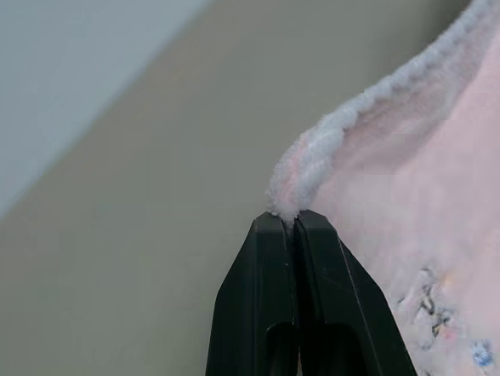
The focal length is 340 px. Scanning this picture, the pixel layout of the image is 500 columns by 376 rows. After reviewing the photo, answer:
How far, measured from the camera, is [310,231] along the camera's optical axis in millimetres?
77

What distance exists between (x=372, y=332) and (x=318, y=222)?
2.9 cm

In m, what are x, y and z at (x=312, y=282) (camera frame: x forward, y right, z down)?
(0.066, 0.012, 0.019)

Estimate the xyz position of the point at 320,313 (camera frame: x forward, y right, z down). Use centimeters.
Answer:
(6.1, 1.3, 2.3)

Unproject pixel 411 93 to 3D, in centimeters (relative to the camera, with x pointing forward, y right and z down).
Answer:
(11.5, 5.6, -3.3)

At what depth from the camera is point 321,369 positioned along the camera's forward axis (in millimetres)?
63

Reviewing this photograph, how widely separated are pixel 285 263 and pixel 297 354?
0.017 m

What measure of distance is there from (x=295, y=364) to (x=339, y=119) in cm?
6.7

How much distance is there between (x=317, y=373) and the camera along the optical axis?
6.4 cm

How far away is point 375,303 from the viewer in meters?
0.063

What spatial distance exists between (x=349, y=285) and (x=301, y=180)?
3.3 cm

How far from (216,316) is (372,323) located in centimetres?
2.9

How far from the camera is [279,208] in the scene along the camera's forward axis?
8.8cm

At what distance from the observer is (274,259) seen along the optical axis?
71 mm

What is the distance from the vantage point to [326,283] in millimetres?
65

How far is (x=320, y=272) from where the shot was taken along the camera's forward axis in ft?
0.220

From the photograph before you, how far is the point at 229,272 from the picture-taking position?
70 mm

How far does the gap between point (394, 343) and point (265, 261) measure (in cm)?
2.8
